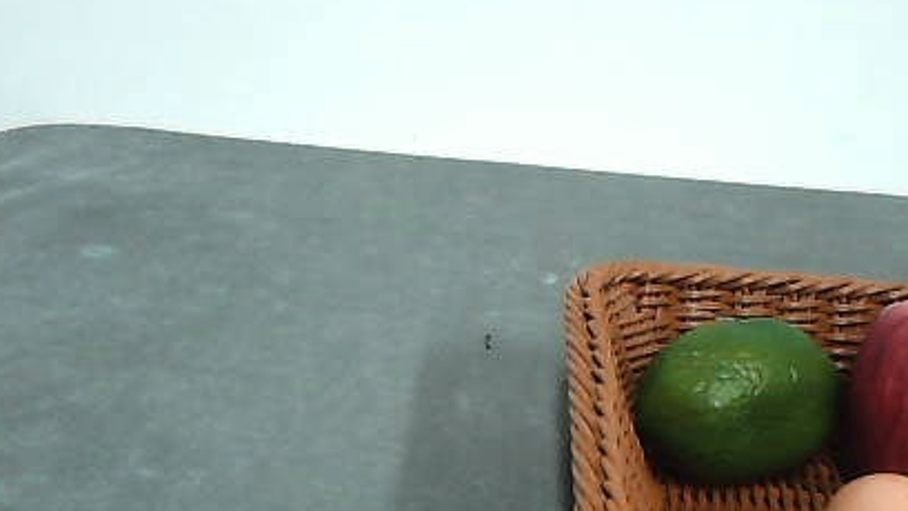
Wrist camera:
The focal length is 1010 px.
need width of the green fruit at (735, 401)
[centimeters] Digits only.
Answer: 7.1
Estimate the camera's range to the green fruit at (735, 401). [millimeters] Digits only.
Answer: 337
